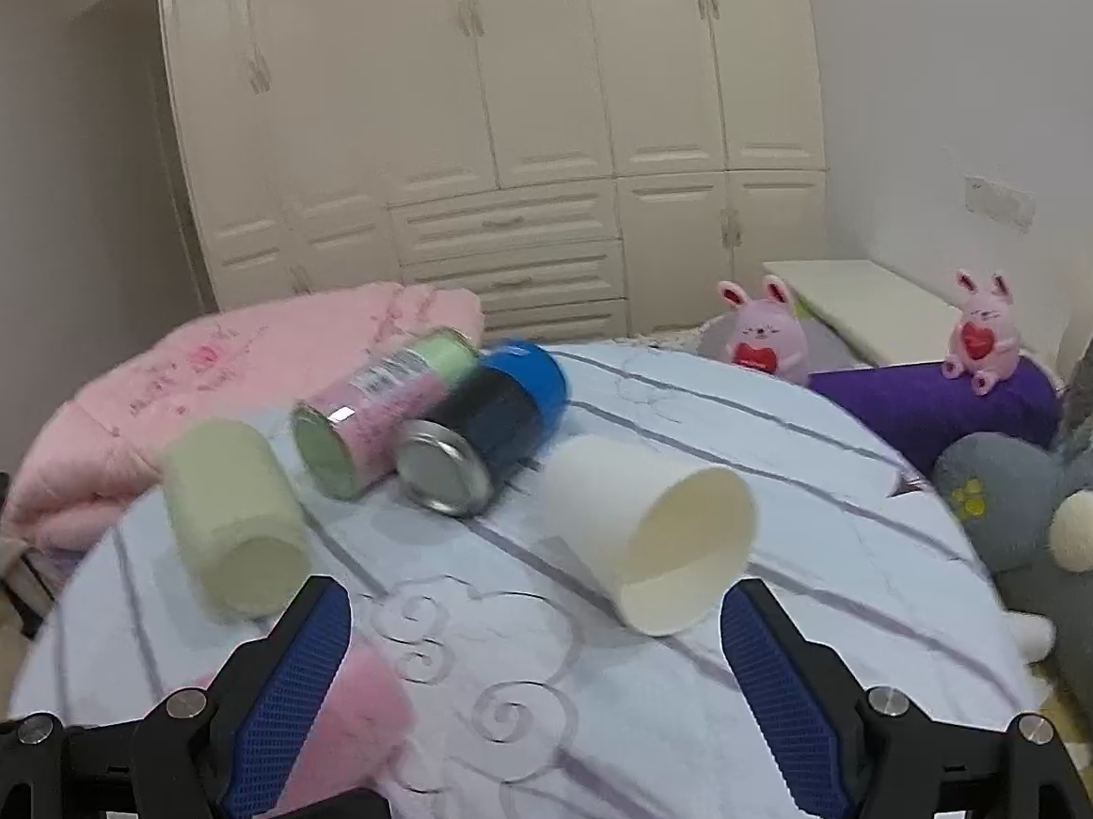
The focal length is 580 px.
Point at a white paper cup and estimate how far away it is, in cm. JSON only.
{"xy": [657, 535], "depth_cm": 21.2}
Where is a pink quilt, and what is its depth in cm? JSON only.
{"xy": [243, 375], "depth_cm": 106.0}
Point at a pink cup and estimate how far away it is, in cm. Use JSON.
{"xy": [356, 723], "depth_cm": 16.4}
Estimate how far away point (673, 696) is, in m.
0.200
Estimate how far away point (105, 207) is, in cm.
229.8
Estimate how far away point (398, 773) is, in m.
0.184
